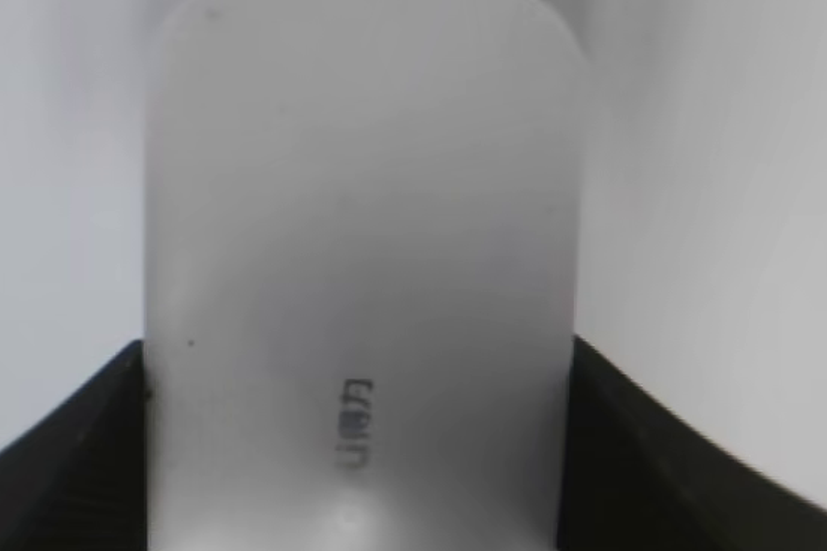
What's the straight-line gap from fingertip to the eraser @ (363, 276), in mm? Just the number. 28
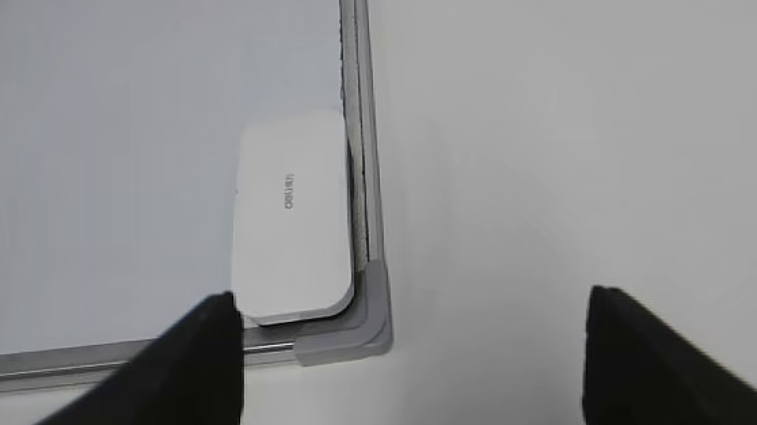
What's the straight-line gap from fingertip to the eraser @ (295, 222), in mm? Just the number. 243
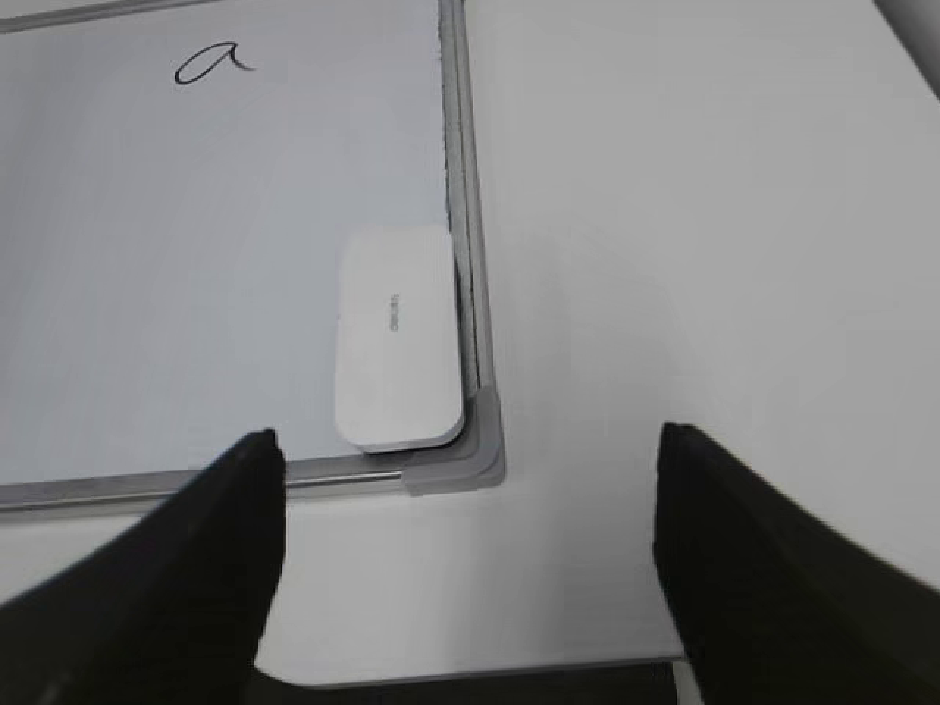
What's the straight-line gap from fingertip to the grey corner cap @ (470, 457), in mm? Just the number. 228
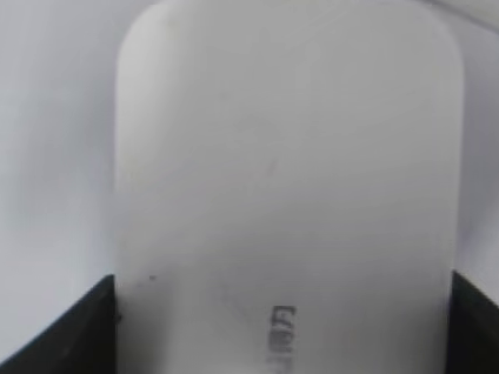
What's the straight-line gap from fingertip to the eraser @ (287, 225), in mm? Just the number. 27
